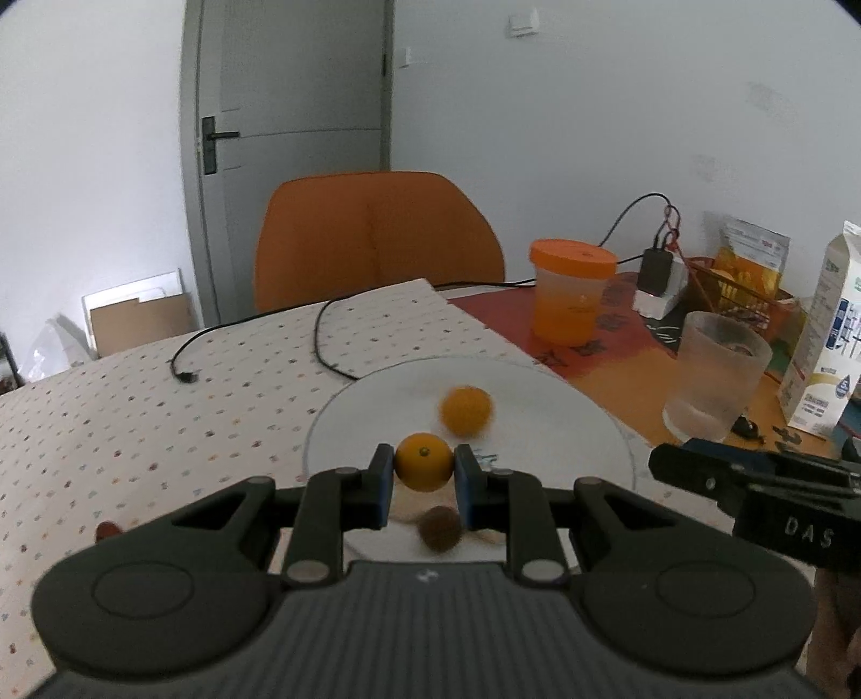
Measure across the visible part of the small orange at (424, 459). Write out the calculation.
True span: about 2.2 cm
Edges: (424, 433), (424, 492)
Apparent span = 492 - 433 = 59 px
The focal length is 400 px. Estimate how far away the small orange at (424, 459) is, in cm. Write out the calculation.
Depth = focal length * true span / apparent span = 400 * 2.2 / 59 = 14.9 cm
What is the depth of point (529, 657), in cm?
4.0
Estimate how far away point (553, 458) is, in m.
0.271
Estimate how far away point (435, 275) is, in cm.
76.1
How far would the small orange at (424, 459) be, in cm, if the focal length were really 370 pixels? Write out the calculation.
Depth = focal length * true span / apparent span = 370 * 2.2 / 59 = 13.8 cm
